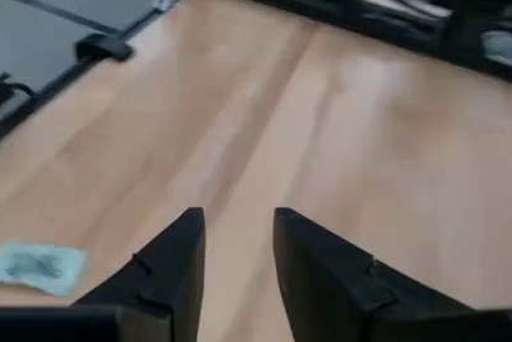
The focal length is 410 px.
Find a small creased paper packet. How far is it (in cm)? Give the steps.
Location: (46, 266)
Edge pixels: (30, 286), (39, 245)
Span in pixels = √((39 - 30)² + (286 - 245)²) = 42 px
True span ≈ 2.6 cm
Distance = focal length × true span / span in pixels = 410 × 2.6 / 42 = 25.4 cm
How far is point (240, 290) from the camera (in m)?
0.26
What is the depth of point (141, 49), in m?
0.45
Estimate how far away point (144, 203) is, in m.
0.30
